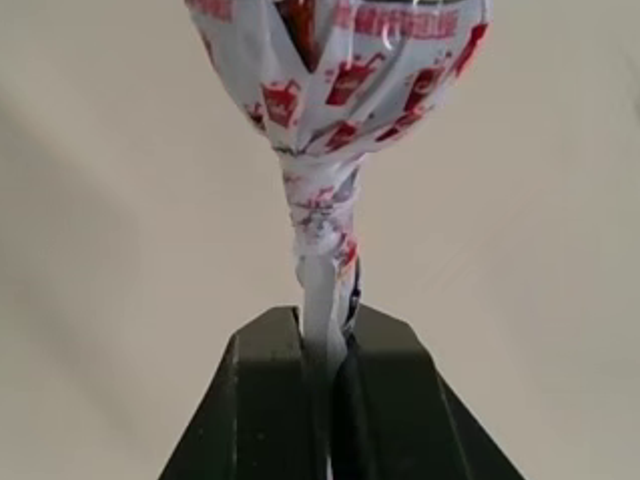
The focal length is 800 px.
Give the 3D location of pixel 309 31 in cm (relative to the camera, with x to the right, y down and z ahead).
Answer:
(-0.1, -1.9, 7.3)

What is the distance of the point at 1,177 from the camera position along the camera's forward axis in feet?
0.445

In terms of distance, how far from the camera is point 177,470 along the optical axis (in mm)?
68

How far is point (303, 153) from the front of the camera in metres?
0.077

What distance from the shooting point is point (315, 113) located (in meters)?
0.076

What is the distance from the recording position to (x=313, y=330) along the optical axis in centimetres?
8.1

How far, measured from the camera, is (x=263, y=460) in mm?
66

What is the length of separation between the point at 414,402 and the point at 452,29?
3.6 centimetres

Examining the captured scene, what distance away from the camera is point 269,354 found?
0.080 metres

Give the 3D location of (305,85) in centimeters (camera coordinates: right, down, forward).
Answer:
(-0.1, -1.4, 7.5)

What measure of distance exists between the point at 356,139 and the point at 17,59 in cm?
8.7

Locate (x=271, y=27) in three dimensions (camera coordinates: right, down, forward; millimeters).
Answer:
(-5, -20, 73)

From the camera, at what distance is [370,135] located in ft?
0.254

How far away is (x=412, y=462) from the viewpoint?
0.068 metres
